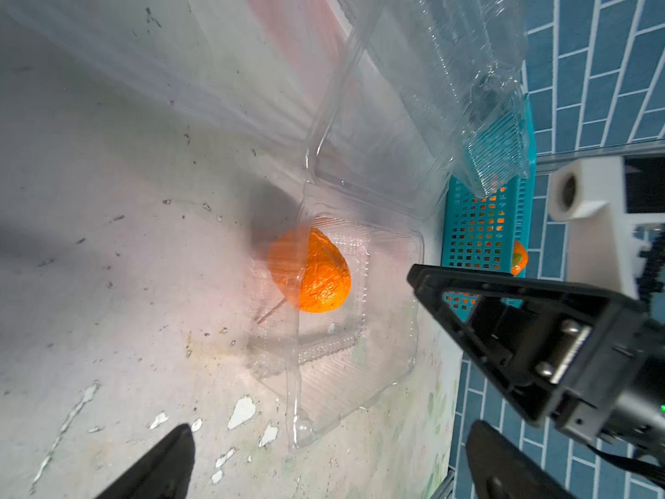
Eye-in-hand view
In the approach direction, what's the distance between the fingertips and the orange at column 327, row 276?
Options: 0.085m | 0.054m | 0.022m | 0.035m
0.085m
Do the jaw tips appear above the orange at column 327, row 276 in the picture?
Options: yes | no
no
